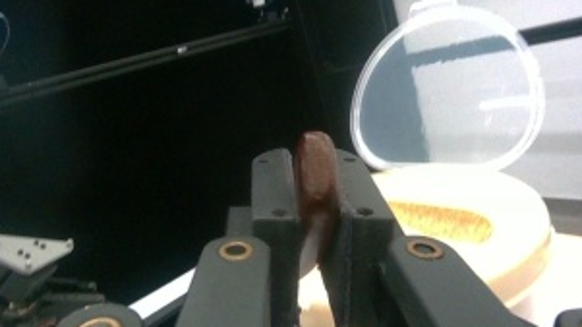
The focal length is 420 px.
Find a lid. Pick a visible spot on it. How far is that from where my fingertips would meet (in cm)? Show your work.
Where the fingertips would meet: pixel (299, 184), depth ≈ 11.2 cm
Lid: pixel (447, 99), depth ≈ 32.7 cm
Ahead = object depth - fingertip depth = 32.7 - 11.2 = 21.5 cm
Right of the fingertips ≈ 13.3 cm
Down from the fingertips ≈ -5.4 cm
Distance = √(ahead² + right² + down²) = √(21.5² + 13.3² + (-5.4)²) = 25.9 cm
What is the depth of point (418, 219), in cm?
33.6
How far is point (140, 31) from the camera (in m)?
1.25
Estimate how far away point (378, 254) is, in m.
0.08
